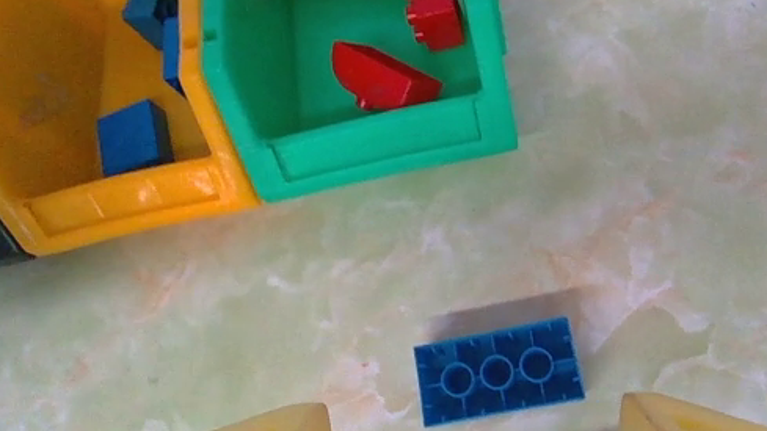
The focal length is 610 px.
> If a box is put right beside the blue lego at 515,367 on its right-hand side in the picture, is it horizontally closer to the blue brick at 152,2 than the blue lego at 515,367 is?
No
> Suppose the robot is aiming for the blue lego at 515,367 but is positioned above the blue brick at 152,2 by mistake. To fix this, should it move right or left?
Right
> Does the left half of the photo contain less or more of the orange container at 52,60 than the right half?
More
